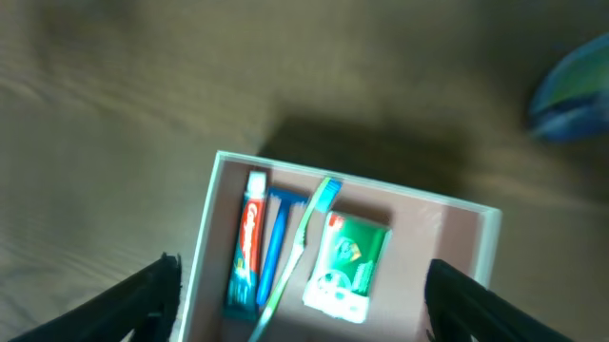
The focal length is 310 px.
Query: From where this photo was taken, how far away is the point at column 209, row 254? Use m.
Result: 0.239 metres
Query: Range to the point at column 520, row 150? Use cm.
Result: 27.6 centimetres
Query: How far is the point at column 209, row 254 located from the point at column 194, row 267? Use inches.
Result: 0.8 inches
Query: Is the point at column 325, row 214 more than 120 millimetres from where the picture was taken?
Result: yes
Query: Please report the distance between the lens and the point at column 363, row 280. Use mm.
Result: 262 millimetres
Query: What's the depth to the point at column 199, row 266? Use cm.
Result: 22.6 centimetres
